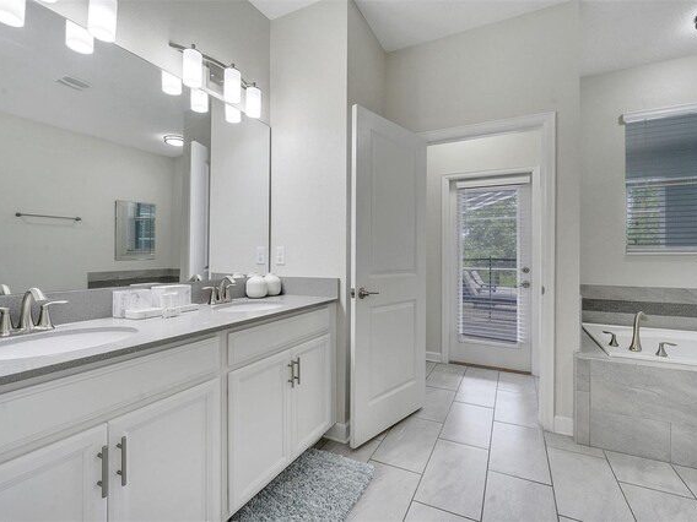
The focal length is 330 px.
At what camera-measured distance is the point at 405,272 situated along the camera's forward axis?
2336mm

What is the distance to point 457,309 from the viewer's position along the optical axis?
11.8 feet

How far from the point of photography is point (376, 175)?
6.92 feet

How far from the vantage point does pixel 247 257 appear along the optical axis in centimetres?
222

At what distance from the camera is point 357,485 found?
5.35 feet

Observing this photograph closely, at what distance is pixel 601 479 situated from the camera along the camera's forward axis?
5.62ft

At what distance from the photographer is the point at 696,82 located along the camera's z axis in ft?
8.75

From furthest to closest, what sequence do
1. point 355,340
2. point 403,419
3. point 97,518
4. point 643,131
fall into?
point 643,131 > point 403,419 > point 355,340 > point 97,518

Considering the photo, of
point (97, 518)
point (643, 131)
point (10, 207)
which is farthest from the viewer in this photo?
point (643, 131)

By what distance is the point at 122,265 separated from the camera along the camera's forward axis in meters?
1.52

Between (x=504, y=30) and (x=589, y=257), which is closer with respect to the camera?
(x=504, y=30)

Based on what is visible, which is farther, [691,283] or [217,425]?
[691,283]

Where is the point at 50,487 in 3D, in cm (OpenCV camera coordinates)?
(-74, 56, 82)

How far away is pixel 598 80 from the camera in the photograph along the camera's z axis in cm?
294

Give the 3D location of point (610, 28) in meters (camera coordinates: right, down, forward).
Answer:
(1.90, -1.68, 2.41)

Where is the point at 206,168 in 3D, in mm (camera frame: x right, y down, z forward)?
(-844, -551, 1968)

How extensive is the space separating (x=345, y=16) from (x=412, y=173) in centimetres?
109

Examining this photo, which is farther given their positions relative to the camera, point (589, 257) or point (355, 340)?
point (589, 257)

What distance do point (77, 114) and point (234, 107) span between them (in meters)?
0.93

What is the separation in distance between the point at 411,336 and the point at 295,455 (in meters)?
1.13

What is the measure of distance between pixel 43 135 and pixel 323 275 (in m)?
1.46

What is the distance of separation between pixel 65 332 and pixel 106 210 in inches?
21.7

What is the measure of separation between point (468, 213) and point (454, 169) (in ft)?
1.59
